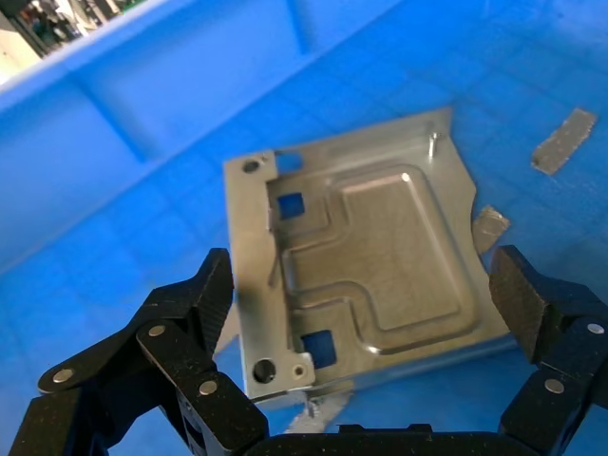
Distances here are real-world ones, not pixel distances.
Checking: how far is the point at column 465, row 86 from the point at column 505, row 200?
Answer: ~0.085 m
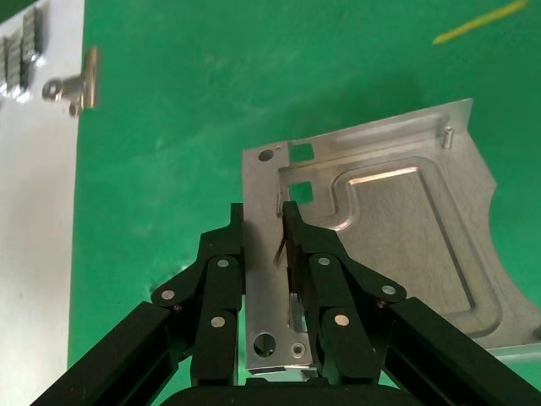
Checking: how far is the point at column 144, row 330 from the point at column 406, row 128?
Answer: ~0.160 m
